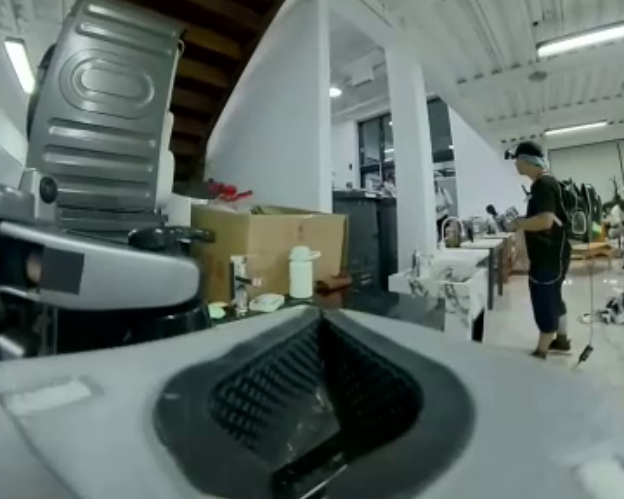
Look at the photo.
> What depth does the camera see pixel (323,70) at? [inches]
Somewhere near 52.9 inches.
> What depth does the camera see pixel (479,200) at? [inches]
Somewhere near 201.3 inches.
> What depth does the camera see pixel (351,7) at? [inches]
Somewhere near 52.3 inches.
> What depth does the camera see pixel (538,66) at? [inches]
Somewhere near 76.6 inches.
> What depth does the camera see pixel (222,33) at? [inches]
Somewhere near 58.0 inches.
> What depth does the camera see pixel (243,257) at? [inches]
Somewhere near 33.5 inches.
